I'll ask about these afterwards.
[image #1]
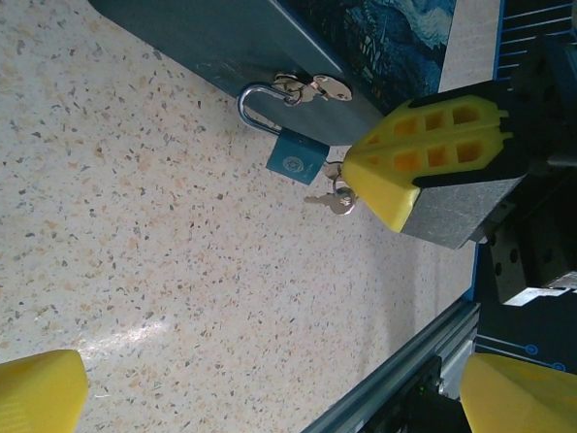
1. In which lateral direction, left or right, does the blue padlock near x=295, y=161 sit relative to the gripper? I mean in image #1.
right
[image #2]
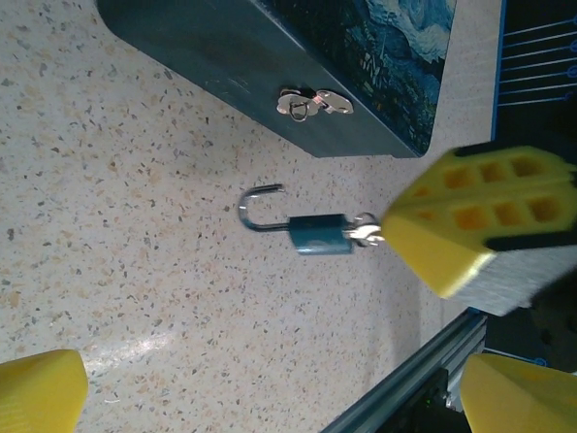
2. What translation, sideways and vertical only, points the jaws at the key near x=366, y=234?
38 millimeters to the right; 2 millimeters up
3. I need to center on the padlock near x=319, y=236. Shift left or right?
right
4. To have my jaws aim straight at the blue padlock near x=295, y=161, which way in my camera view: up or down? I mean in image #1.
up
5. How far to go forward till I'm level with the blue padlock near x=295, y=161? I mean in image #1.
104 millimeters
